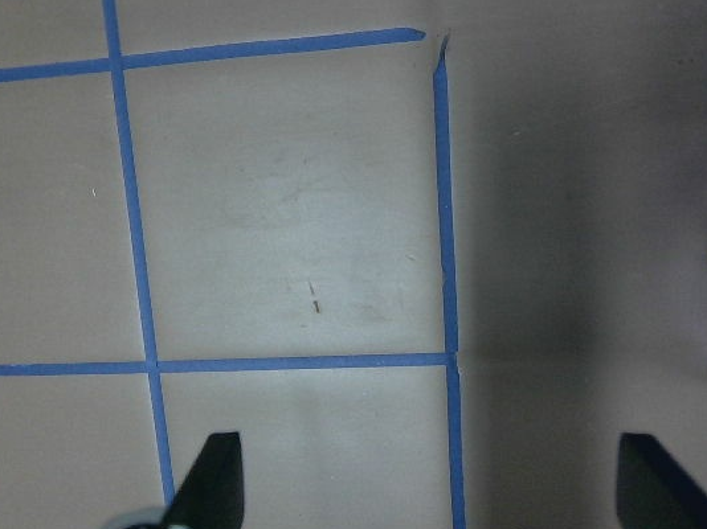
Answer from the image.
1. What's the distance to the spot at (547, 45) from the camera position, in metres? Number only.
0.414
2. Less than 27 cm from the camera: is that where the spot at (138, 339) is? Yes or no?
no
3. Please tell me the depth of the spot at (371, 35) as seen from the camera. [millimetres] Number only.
429
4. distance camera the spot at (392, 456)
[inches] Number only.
19.1
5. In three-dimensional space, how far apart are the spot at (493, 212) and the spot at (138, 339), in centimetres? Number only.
29.7
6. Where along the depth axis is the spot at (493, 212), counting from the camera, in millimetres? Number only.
439
